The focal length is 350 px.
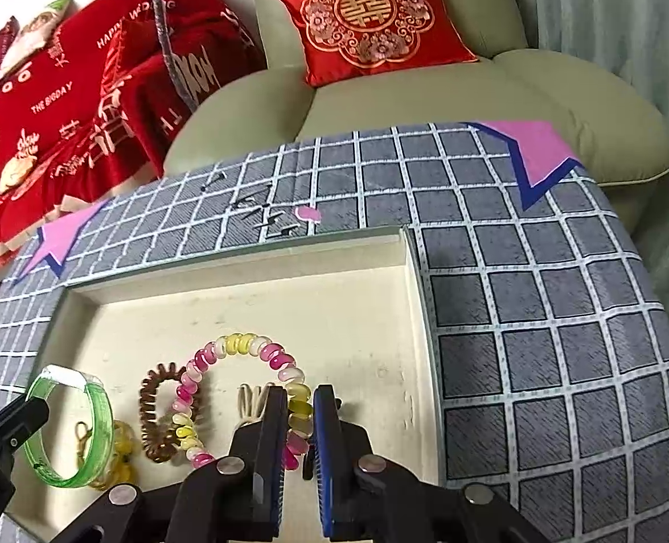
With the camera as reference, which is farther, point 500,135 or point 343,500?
point 500,135

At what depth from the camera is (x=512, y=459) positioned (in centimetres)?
14.2

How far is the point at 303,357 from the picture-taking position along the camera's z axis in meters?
0.198

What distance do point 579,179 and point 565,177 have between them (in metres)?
0.014

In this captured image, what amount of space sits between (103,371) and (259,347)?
17.4 cm

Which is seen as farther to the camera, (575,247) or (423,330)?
(575,247)

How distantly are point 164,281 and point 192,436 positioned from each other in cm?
14.4

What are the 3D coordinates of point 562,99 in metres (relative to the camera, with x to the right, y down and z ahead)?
(0.420, -0.322, 0.481)

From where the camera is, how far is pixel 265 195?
0.305 meters

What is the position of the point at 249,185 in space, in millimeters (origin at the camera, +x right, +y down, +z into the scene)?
(-81, -85, 325)

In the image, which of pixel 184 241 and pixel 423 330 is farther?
pixel 184 241

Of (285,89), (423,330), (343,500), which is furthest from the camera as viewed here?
(285,89)

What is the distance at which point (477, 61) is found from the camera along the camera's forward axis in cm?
66.6

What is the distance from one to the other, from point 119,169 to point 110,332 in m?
0.679

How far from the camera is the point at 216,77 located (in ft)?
3.135

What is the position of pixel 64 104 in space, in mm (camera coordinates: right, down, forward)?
(-1164, -805, 1093)

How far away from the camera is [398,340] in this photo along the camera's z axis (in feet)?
0.638

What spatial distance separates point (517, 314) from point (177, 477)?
224mm

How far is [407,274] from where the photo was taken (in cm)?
21.6

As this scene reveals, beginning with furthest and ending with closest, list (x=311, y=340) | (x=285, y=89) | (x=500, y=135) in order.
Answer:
(x=285, y=89)
(x=500, y=135)
(x=311, y=340)

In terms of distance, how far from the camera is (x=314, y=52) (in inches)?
28.26

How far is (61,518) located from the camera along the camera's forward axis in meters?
0.144

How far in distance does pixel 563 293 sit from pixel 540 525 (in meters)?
0.141
